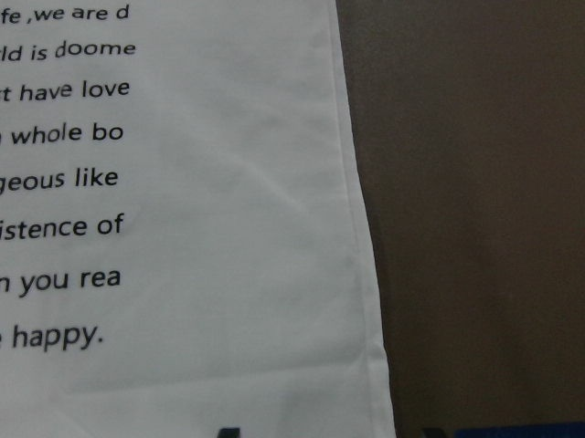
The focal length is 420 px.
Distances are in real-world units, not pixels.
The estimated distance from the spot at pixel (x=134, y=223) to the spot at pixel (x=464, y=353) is 0.15 metres.
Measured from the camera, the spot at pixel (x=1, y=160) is 0.19 metres away.
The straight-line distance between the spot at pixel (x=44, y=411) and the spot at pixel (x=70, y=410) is 0.01 metres.
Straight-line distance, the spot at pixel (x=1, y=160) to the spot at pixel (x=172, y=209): 0.08 metres.
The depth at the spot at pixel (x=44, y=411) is 0.16 metres.
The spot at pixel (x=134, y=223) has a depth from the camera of 0.18 metres.
